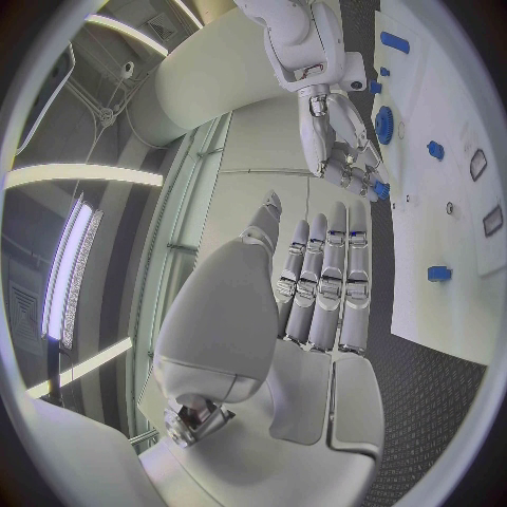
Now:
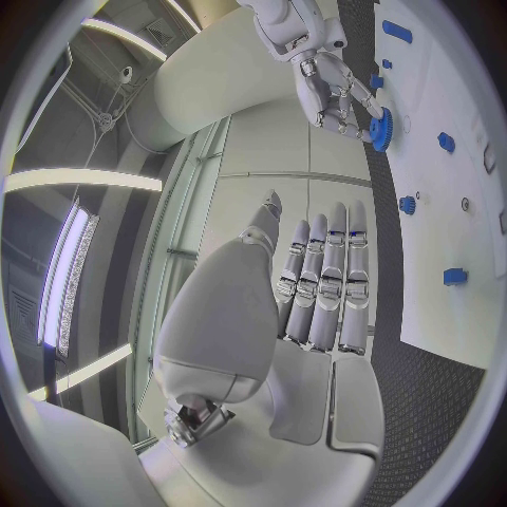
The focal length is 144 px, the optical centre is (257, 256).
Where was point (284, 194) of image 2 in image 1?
[284, 193]
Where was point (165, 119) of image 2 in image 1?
[166, 115]
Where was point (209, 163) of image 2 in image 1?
[210, 158]
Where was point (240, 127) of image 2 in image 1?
[241, 123]
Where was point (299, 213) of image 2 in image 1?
[299, 213]
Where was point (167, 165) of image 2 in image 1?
[167, 160]
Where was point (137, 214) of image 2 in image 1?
[138, 210]
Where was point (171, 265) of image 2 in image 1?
[171, 260]
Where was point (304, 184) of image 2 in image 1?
[304, 182]
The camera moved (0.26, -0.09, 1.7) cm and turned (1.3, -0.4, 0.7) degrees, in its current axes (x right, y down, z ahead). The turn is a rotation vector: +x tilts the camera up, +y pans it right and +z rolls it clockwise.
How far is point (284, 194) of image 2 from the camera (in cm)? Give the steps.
In image 1: (284, 193)
Lens distortion: too large to triangulate
Estimated depth ≈ 107.4 cm
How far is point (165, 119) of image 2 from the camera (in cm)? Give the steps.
In image 1: (166, 115)
Lens distortion: too large to triangulate
Estimated depth ≈ 110.2 cm
